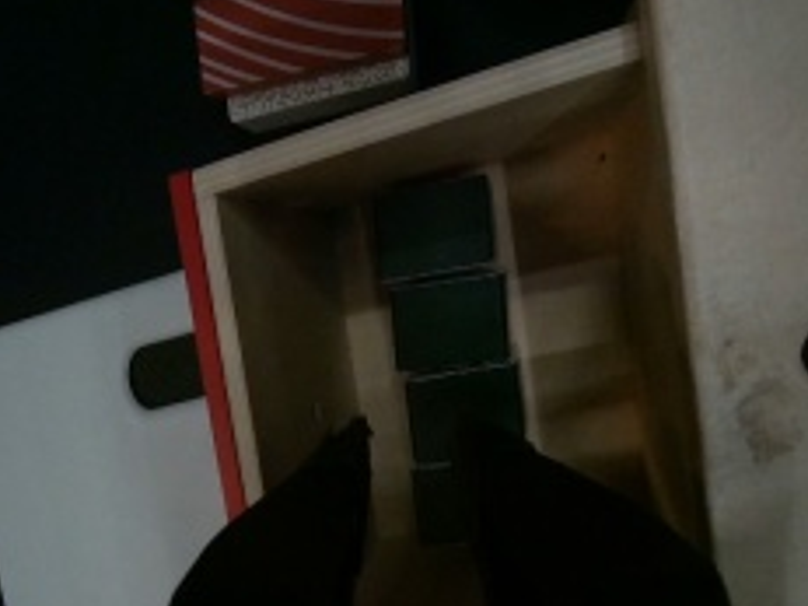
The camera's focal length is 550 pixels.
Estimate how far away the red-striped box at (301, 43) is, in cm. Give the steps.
Physical size ≈ 7.6 cm
Edges: (201, 75), (405, 11)
Size in pixels = √((405 − 201)² + (75 − 11)²) = 214 px
Distance from the camera = focal length × physical size / size in pixels = 550 × 7.6 / 214 = 19.5 cm
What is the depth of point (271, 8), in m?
0.192
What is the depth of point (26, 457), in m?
0.266
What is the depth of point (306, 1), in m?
0.189
